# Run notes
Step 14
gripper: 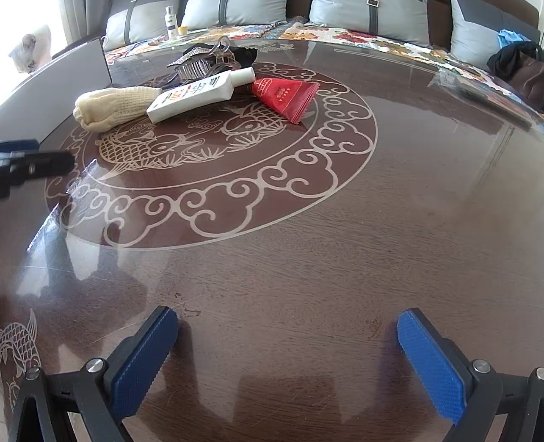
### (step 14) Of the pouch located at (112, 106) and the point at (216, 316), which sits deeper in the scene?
The pouch located at (112, 106)

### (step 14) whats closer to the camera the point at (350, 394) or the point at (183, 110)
The point at (350, 394)

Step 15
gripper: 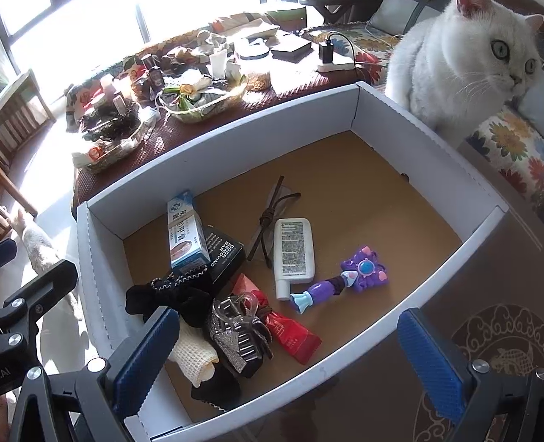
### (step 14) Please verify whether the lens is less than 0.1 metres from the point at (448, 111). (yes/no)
No

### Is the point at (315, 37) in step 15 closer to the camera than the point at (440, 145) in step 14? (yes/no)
No

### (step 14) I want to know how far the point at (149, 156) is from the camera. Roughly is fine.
Around 0.20 metres

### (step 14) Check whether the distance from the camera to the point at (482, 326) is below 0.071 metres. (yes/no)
No

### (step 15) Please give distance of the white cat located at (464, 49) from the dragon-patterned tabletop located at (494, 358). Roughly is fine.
Around 0.39 metres

